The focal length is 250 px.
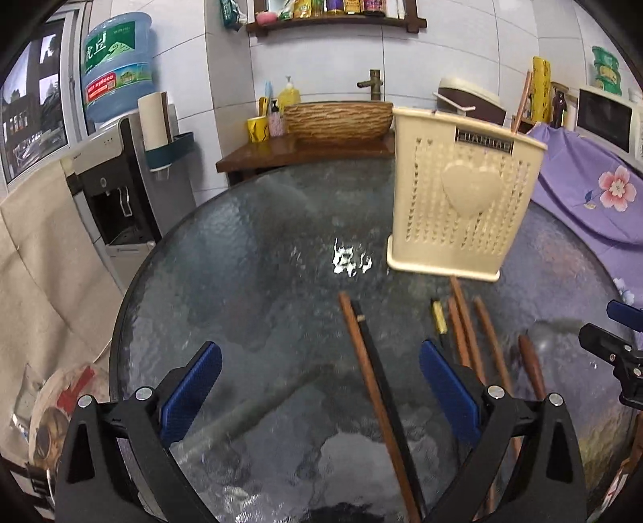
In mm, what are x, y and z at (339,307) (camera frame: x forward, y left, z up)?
(216, -16, -33)

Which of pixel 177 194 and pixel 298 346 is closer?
pixel 298 346

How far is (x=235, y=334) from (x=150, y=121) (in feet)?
2.145

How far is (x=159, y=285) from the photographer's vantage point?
0.253m

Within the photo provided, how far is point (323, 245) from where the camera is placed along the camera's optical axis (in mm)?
292

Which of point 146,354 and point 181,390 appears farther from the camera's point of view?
point 146,354

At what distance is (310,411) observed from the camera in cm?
14.6

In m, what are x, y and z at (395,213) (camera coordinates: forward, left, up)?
(0.215, -0.068, 0.052)

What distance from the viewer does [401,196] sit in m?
0.198

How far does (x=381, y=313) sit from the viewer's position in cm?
20.8

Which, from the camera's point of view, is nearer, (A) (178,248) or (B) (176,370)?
(B) (176,370)

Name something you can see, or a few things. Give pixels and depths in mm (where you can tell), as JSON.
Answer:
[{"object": "cream utensil holder", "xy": [461, 193], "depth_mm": 176}, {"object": "glass table", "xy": [257, 257]}]

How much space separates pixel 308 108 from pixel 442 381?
745 mm

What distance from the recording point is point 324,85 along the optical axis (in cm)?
86.6

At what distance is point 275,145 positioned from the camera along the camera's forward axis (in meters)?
0.787

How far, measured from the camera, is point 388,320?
0.201 m

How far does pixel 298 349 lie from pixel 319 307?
0.045m

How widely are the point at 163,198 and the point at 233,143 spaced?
331mm
